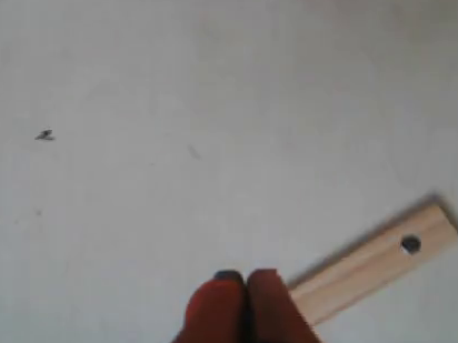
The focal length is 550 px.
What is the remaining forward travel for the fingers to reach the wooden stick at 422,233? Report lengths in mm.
100 mm

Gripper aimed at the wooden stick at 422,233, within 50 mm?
No

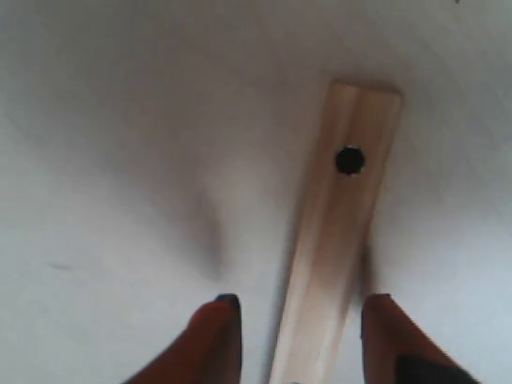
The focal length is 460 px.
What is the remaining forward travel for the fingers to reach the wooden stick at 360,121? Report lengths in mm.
15 mm

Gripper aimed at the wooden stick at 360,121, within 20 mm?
No

